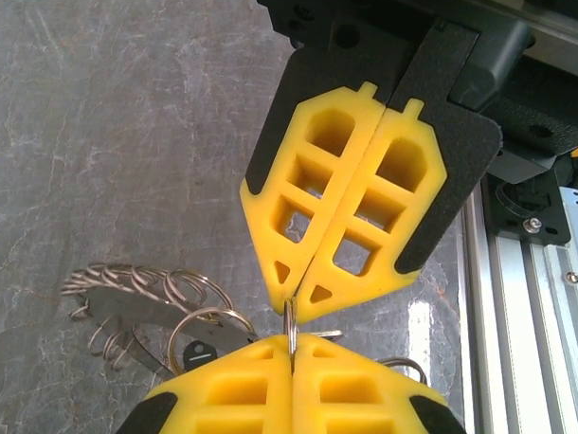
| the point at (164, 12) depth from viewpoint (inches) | 18.3 |
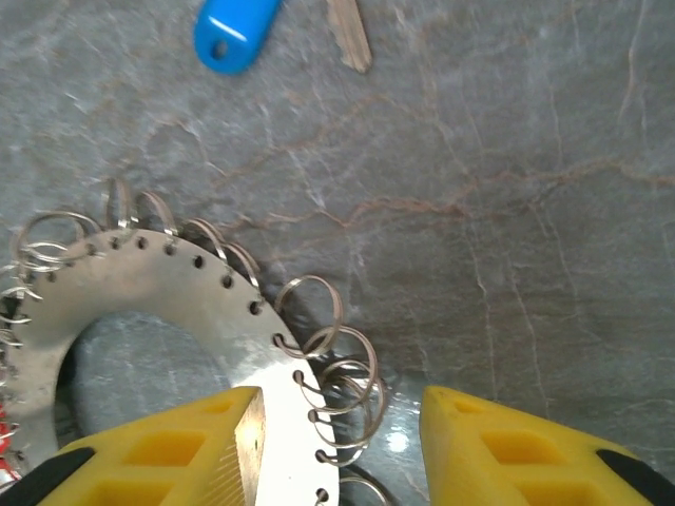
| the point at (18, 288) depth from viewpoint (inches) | 6.5 |
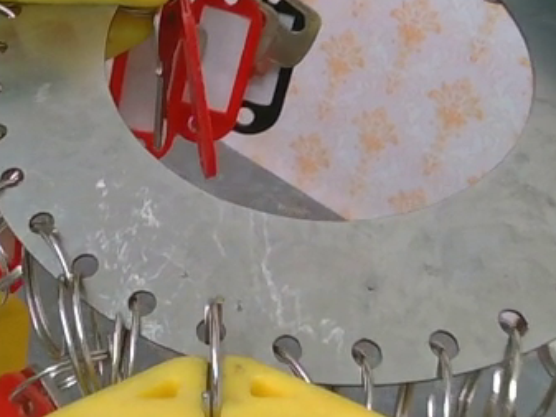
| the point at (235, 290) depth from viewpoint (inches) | 4.0 |
